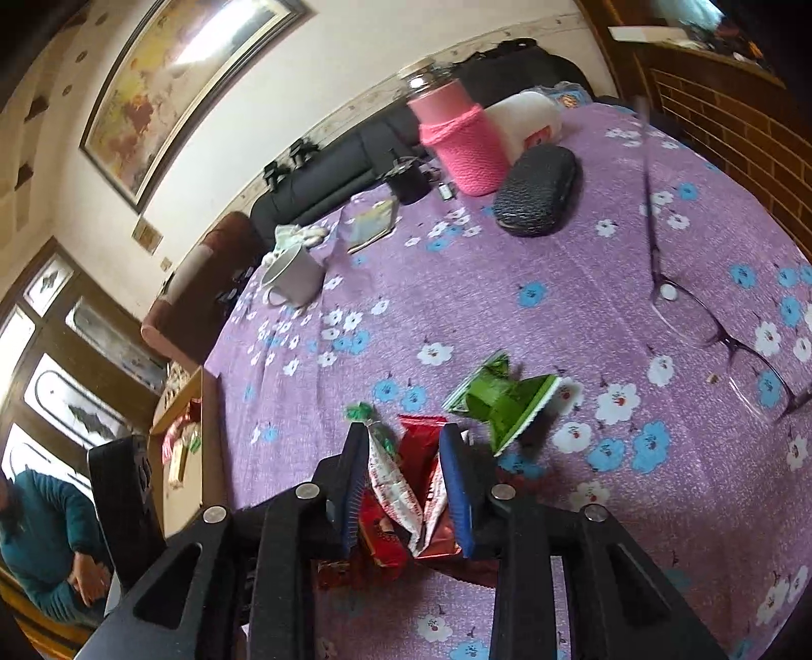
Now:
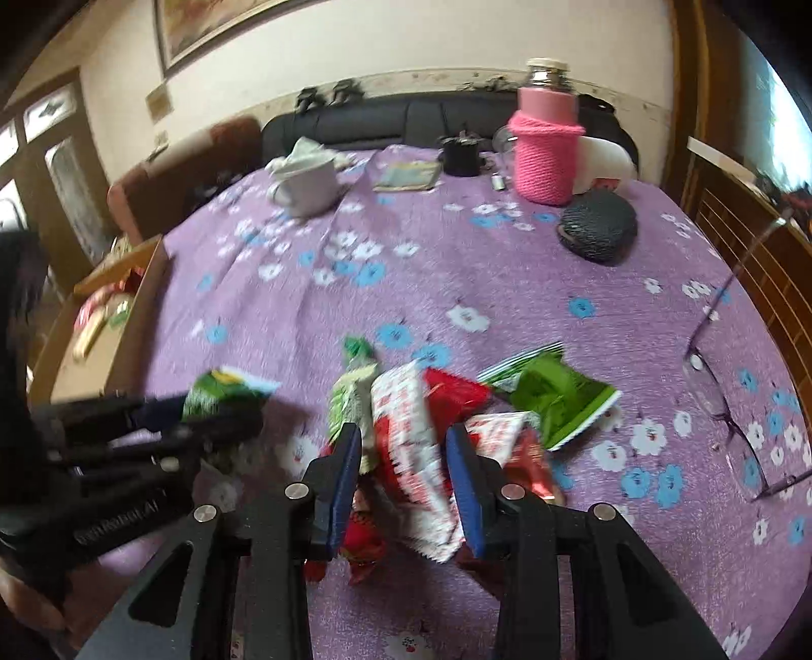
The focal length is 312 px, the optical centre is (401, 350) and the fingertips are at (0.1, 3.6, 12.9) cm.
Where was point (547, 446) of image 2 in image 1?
[496, 452]
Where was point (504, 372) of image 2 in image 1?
[461, 396]
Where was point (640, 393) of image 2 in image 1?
[601, 359]
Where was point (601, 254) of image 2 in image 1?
[541, 226]
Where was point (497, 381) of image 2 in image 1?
[457, 405]
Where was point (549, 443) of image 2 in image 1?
[496, 450]
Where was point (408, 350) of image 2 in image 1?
[397, 399]
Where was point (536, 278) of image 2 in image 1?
[487, 284]
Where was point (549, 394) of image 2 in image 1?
[488, 407]
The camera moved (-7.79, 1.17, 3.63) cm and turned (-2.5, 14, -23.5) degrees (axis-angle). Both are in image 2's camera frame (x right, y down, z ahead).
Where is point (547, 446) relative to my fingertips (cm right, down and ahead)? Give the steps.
Match in image 1: (496, 452)
Lens distortion: too large to triangulate
Estimated depth ≈ 12.4 cm
Right of the camera ≈ 6.6 cm
Down from the camera ≈ 4.3 cm
From the fingertips = (right, down, depth) − fingertips = (6.6, 4.3, 12.4) − (0.1, 3.6, 12.9) = (6.5, 0.7, -0.5) cm
Is that point where the fingertips would close? no
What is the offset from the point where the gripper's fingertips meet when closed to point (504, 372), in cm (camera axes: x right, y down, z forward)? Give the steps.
Match in image 1: (461, 396)
Lens distortion: small
With the camera's turn undone = (461, 396) rotated by (2.5, -14, 23.5) degrees = (366, 387)
Shift in x = 366 − 504 = -138 px
Pixels from centre = 366 − 401 = -35 px
Depth = (focal length × move right − pixels from centre × move ahead) ÷ shift = (312 × (-7.79) − (-35) × 3.63) ÷ (-138) = (-2430.48 − (-127.05)) ÷ (-138) = -2303.43 ÷ (-138) = 16.7 cm
Right of the camera ≈ 5.7 cm
Down from the camera ≈ 1.3 cm
From the fingertips = (right, down, depth) − fingertips = (5.7, 1.3, 16.7) − (0.1, 3.6, 12.9) = (5.6, -2.3, 3.8) cm
Is that point where the fingertips would close? no
